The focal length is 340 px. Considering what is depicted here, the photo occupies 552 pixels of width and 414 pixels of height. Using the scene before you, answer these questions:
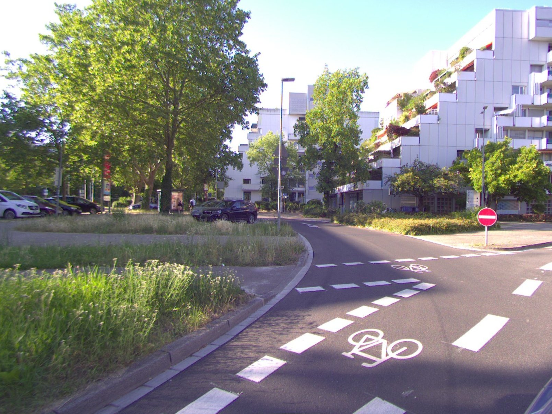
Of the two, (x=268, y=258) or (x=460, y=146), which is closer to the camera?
(x=268, y=258)

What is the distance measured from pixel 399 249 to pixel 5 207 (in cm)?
2330

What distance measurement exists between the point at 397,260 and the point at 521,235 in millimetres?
9394

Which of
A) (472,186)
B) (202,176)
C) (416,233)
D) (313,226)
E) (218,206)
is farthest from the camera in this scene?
(202,176)

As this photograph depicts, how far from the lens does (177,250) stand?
8.60 meters

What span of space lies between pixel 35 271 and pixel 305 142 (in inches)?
1340

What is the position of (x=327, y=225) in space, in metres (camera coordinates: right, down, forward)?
(3.23, 1.11, 21.27)

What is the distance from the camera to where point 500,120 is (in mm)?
41645

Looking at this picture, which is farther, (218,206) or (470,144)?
(470,144)

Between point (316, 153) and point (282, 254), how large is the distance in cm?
3135

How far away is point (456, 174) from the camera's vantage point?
36520 mm

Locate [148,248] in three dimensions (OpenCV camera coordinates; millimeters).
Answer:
(-3025, 960, 8363)

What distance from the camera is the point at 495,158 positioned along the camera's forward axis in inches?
1338

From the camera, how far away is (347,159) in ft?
132

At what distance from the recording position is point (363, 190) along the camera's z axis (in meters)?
42.7

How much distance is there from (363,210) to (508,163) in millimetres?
20681

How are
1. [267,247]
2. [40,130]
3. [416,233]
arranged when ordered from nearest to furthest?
[267,247], [416,233], [40,130]

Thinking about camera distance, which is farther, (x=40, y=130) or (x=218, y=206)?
(x=40, y=130)

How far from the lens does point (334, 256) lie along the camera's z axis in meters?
9.36

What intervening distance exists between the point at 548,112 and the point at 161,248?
5042 centimetres

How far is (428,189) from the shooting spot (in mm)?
35115

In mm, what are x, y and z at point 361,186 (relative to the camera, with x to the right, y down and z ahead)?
(11062, -2567, 43577)

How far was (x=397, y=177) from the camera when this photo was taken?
38.8 m
